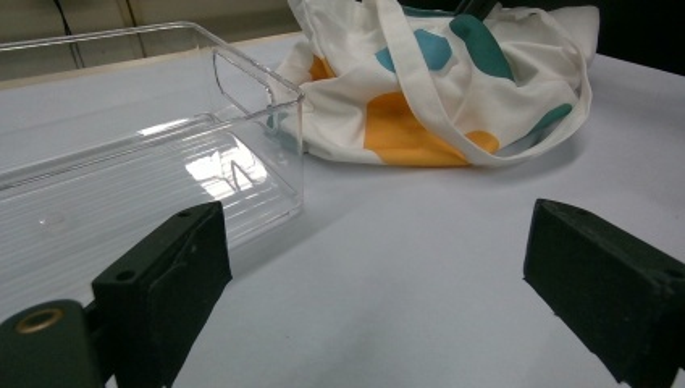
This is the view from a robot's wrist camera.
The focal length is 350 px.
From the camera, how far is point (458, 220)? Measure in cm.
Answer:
22.7 centimeters from the camera.
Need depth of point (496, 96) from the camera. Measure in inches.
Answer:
Around 10.7 inches.
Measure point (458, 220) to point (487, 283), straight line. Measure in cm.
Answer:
That's roughly 4.8 centimeters.
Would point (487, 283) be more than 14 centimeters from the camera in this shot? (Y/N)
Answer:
Y
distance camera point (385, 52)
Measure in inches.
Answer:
About 11.0 inches from the camera.
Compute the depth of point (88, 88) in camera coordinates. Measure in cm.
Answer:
Around 31.5 centimeters.
